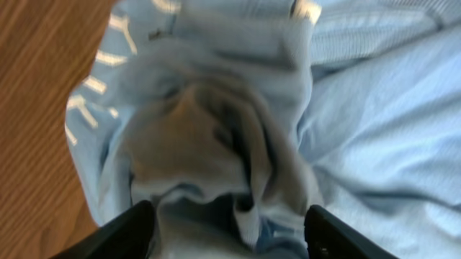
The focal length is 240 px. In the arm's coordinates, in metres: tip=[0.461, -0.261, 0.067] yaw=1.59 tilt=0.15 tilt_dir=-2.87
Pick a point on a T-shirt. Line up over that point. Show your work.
T-shirt: pixel (217, 144)
Spot straight below the gripper: (229, 199)
Error right in the picture ~ -0.006 m
Error up in the picture ~ 0.025 m
Picture right, in the arm's axes = (cos(yaw), sin(yaw)) = (cos(1.59), sin(1.59)) = (-0.019, 1.000)
Picture up, in the arm's axes = (-sin(yaw), cos(yaw)) = (-1.000, -0.019)
Move = error right * picture right + error up * picture up = -0.006 * (-0.019, 1.000) + 0.025 * (-1.000, -0.019) = (-0.025, -0.006) m
Target = tip + move = (0.461, -0.261) + (-0.025, -0.006) = (0.436, -0.267) m
Length of the move = sqrt((-0.025)**2 + (-0.006)**2) = 0.026 m
Already lined up (within 0.02 m)? 0.026 >= 0.02, so no
